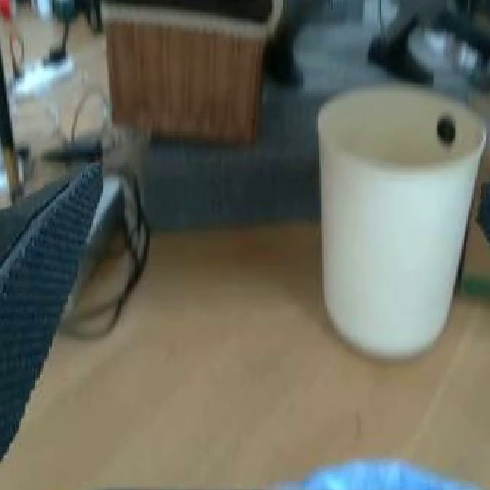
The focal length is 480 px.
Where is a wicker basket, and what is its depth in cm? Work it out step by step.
Position in the image: (186, 71)
Opposite edges: (109, 67), (260, 82)
Apparent size = √((260 - 109)² + (82 - 67)²) = 152 px
Actual size ≈ 29.0 cm
Distance from the camera = focal length × actual size / apparent size = 480 × 29.0 / 152 = 91.6 cm
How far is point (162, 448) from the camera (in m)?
0.609
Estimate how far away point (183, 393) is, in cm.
66.9
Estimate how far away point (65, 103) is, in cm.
146.4
